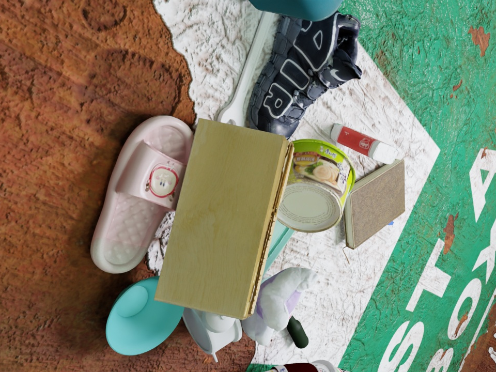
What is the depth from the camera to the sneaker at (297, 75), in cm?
72.7
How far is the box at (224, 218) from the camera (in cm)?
64.8
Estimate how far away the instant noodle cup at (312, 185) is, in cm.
77.7
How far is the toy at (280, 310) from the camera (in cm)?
83.1
